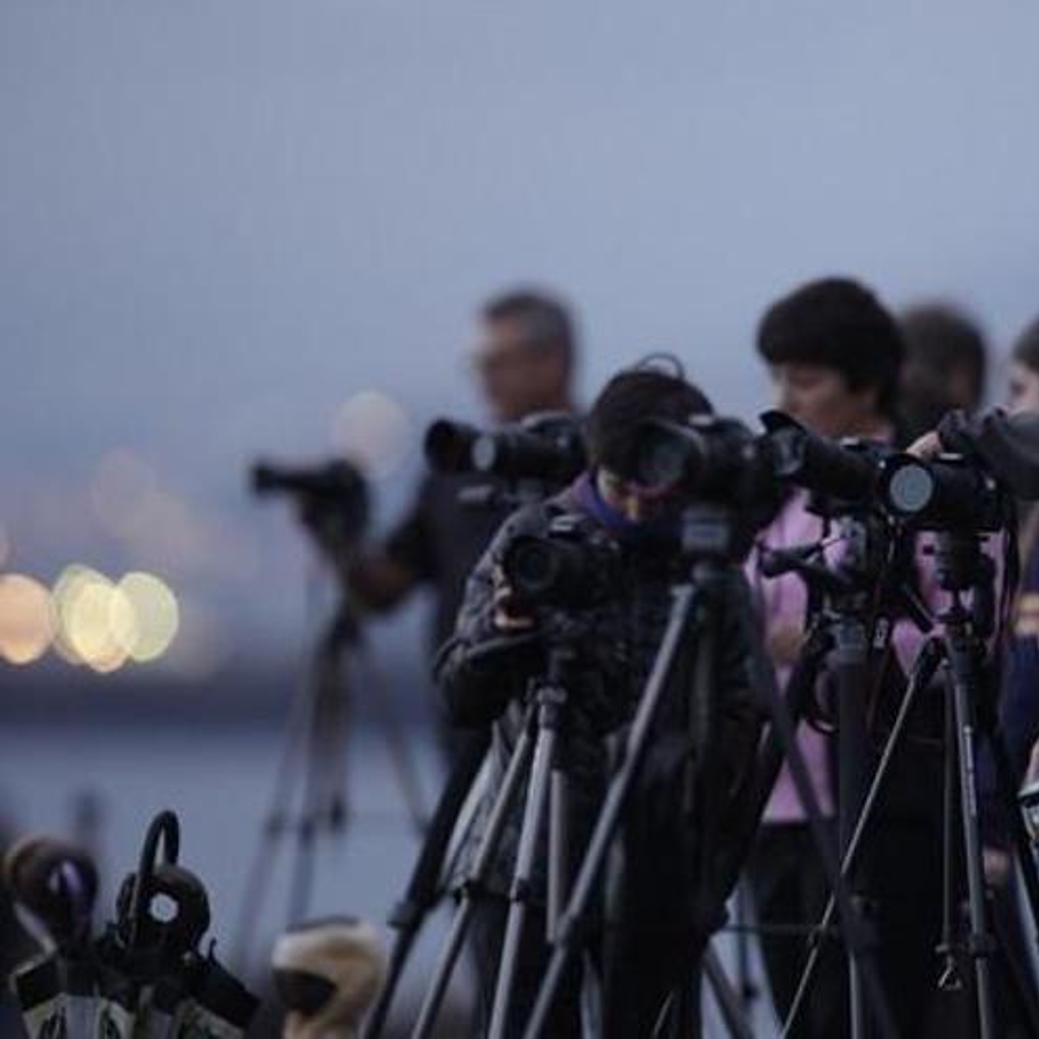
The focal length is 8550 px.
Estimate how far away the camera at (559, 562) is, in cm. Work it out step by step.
Edges: (498, 564), (618, 564)
True size: about 15.7 cm
Apparent size = 618 - 498 = 120 px
Depth = focal length * true size / apparent size = 8550 * 15.7 / 120 = 1118.6 cm
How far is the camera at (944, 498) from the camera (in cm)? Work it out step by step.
Edges: (878, 490), (1010, 501)
True size: about 17.4 cm
Apparent size = sqrt((1010 - 878)^2 + (501 - 490)^2) = 132 px
Depth = focal length * true size / apparent size = 8550 * 17.4 / 132 = 1127.0 cm
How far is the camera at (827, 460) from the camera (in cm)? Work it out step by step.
Edges: (760, 415), (891, 456)
True size: about 17.8 cm
Apparent size = sqrt((891 - 760)^2 + (456 - 415)^2) = 137 px
Depth = focal length * true size / apparent size = 8550 * 17.8 / 137 = 1110.9 cm
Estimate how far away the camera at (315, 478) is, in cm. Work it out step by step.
Edges: (248, 478), (367, 478)
True size: about 25.9 cm
Apparent size = 367 - 248 = 119 px
Depth = focal length * true size / apparent size = 8550 * 25.9 / 119 = 1860.9 cm
